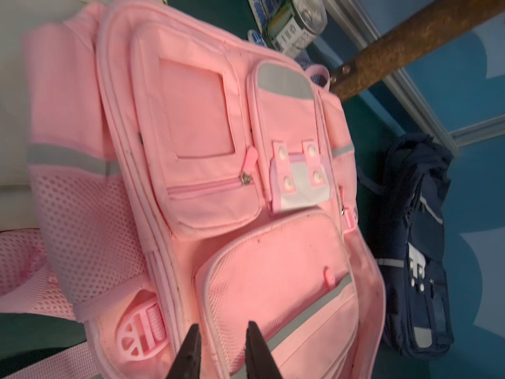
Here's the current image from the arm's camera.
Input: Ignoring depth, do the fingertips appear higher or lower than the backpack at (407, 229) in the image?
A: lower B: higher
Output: A: lower
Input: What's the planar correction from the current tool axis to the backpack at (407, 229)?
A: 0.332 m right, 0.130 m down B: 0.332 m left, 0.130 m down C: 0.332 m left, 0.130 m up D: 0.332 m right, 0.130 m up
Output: A: 0.332 m right, 0.130 m down
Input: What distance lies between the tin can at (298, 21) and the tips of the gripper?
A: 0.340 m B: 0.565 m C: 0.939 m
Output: A: 0.340 m
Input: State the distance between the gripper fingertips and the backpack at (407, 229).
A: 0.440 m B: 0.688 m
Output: A: 0.440 m
